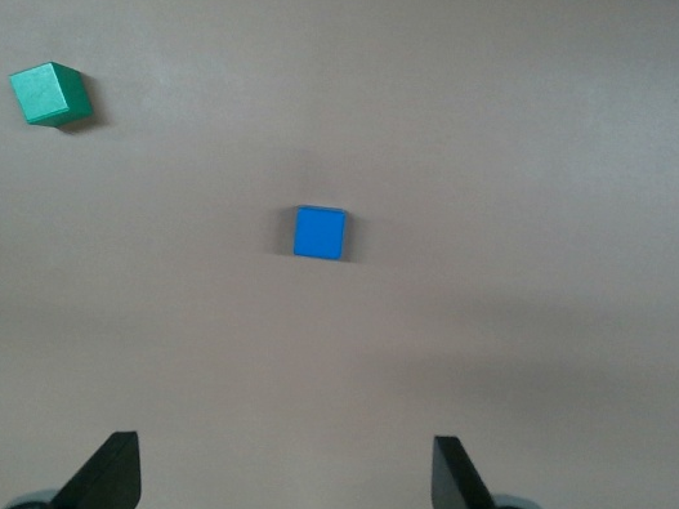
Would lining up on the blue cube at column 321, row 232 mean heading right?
Yes
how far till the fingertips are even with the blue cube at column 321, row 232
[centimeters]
About 35.6 cm
